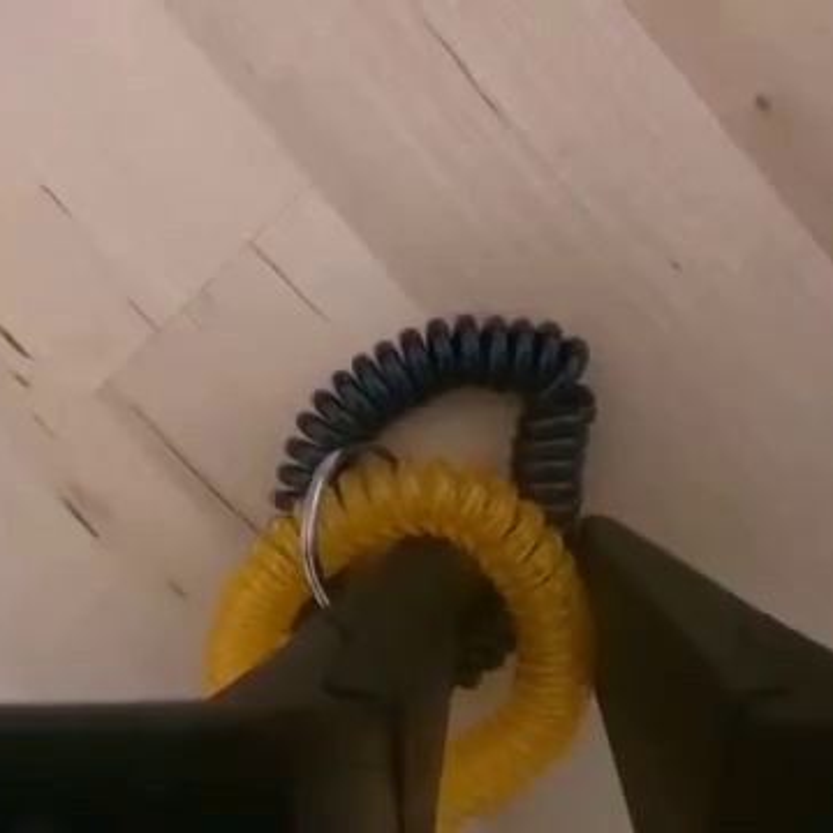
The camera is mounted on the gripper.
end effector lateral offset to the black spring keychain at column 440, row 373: left: 12 mm
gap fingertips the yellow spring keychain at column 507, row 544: 13 mm
